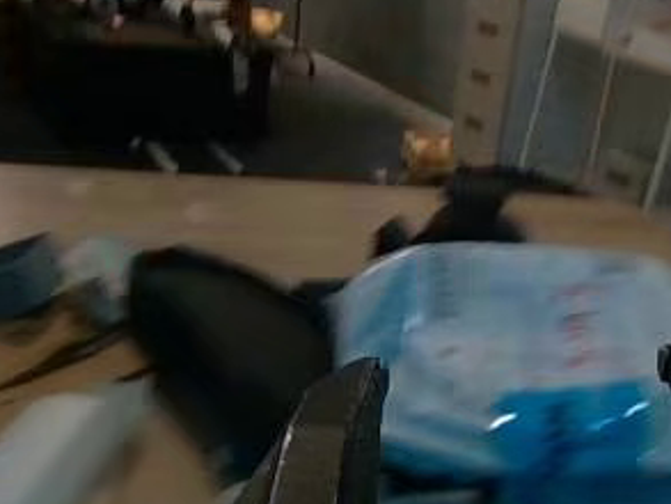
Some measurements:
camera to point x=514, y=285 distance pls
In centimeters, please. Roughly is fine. 41 cm or so.
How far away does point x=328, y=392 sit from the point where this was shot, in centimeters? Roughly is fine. Somewhere near 10 cm.
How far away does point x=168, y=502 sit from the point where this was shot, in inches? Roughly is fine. 15 in.
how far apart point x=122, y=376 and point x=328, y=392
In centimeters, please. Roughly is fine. approx 36 cm
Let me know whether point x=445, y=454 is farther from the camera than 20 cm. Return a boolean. true
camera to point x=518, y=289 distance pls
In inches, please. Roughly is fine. 16 in or so.
